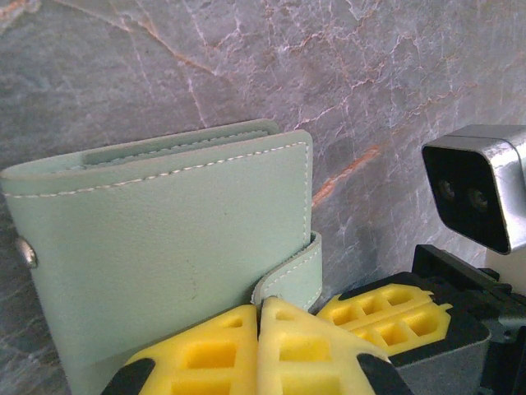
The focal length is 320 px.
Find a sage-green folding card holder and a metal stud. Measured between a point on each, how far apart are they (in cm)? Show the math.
Sage-green folding card holder: at (154, 234), depth ≈ 6.9 cm
Metal stud: at (26, 251), depth ≈ 6.0 cm
Difference in the image plane ≈ 2.2 cm
Depth difference = 6.9 - 6.0 = 0.9 cm
Straight-line distance = √(difference in the image plane² + depth difference²) = √(2.2² + 0.9²) = 2.4 cm
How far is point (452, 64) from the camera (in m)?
0.18
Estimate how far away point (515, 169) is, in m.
0.11
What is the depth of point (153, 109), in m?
0.08
